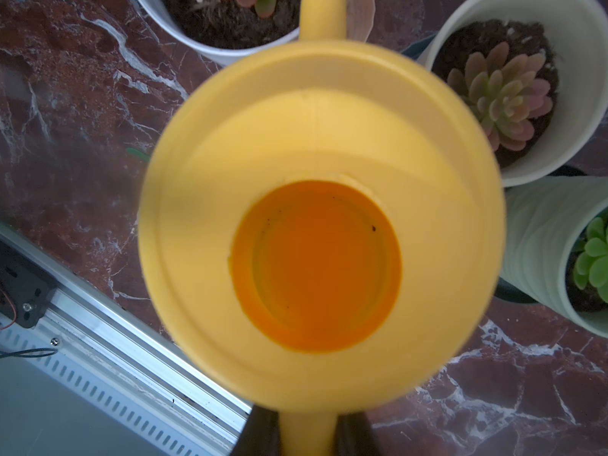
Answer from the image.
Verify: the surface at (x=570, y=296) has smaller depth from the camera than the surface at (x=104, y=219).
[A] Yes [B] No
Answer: A
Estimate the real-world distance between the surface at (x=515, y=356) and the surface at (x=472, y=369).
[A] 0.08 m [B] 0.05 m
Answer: B
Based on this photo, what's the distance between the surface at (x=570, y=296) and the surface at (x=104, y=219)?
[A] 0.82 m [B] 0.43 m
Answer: B
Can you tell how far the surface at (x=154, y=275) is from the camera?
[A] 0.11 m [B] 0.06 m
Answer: B
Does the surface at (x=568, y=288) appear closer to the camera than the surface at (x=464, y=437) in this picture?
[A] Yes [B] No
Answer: A
